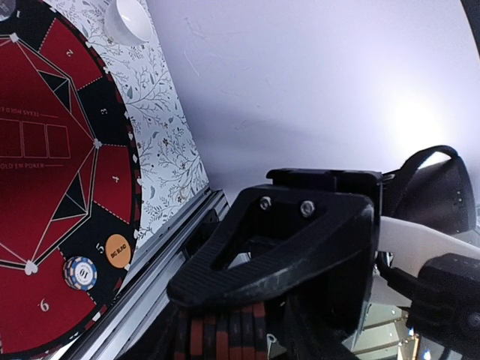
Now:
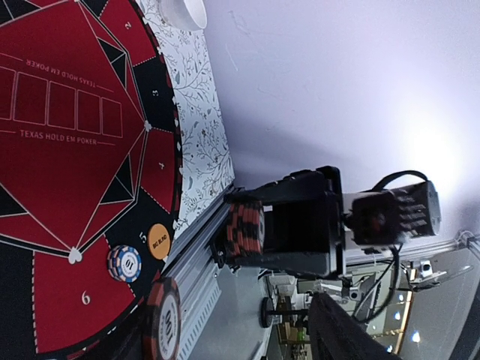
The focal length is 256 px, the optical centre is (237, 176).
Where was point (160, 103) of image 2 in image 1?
[110, 120]
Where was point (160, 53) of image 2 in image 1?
[107, 72]
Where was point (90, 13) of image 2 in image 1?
[29, 50]
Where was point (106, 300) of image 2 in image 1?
[65, 307]
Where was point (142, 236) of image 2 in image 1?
[98, 247]
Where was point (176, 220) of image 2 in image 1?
[137, 230]
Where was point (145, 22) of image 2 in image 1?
[88, 45]
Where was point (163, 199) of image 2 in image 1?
[121, 211]
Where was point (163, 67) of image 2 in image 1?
[112, 85]
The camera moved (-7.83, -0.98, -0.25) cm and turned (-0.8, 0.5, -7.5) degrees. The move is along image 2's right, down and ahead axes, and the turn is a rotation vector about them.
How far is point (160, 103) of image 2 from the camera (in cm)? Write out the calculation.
Same point in image 1: (110, 120)
Lens distortion: too large to triangulate
Depth by eye ≈ 38.3 cm
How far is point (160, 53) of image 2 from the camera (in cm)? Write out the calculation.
Same point in image 1: (107, 72)
Lens distortion: too large to triangulate
Depth by eye ≈ 39.1 cm
